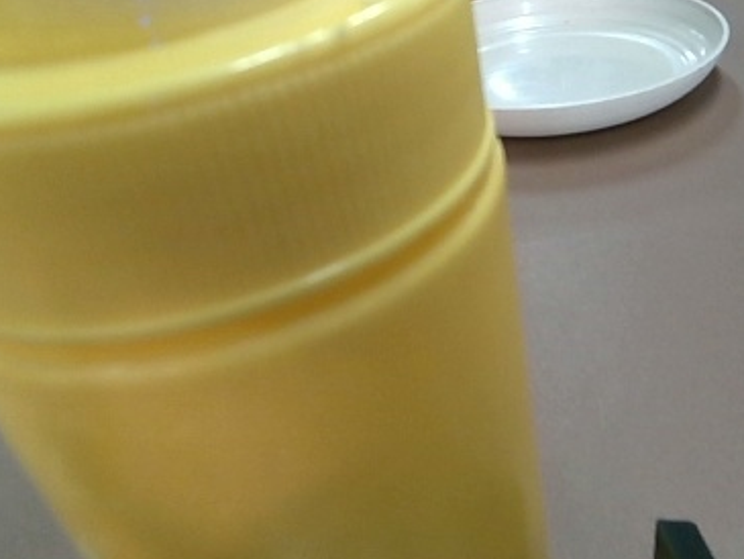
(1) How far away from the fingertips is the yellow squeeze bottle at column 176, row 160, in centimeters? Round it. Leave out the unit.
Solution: 12
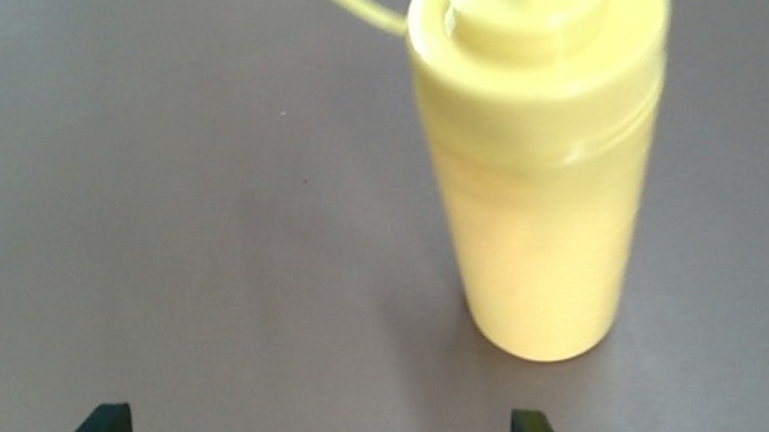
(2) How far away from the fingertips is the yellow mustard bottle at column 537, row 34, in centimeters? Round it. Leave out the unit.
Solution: 11
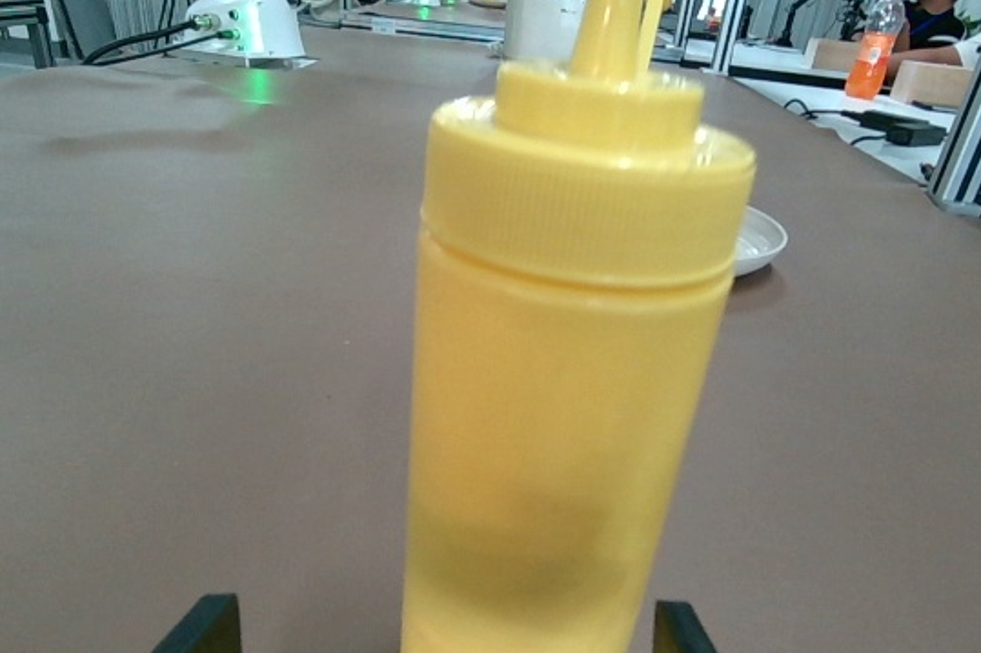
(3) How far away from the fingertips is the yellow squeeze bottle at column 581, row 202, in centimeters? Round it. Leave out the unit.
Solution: 10
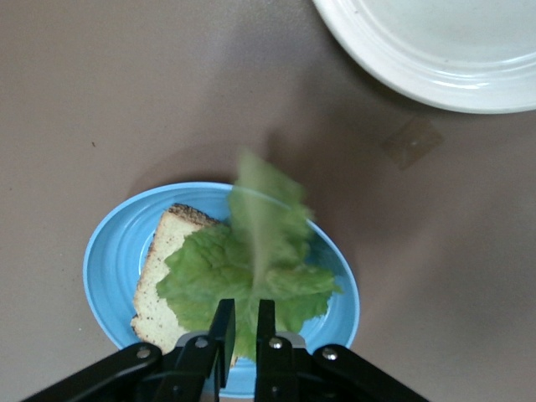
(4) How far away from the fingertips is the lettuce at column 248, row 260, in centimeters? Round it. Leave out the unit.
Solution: 4
